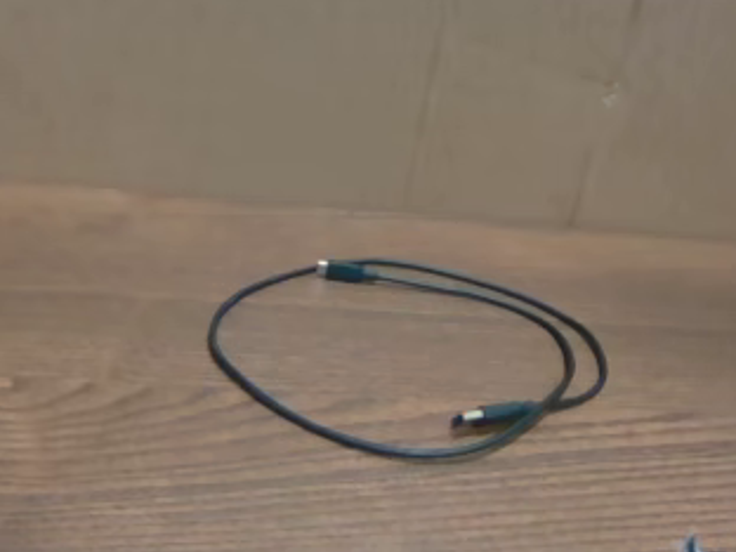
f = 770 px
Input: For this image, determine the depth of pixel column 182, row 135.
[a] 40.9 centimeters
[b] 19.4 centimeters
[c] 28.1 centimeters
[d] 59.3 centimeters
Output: d
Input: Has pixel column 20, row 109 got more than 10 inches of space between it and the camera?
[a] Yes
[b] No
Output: a
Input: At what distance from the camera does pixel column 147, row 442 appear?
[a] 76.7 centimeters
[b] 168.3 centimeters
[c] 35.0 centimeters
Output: c
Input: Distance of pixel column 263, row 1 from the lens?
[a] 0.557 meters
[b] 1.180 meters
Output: a
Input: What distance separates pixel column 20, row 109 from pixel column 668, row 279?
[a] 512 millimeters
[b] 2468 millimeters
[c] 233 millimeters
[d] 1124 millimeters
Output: a
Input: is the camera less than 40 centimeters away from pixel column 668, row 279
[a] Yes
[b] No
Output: b
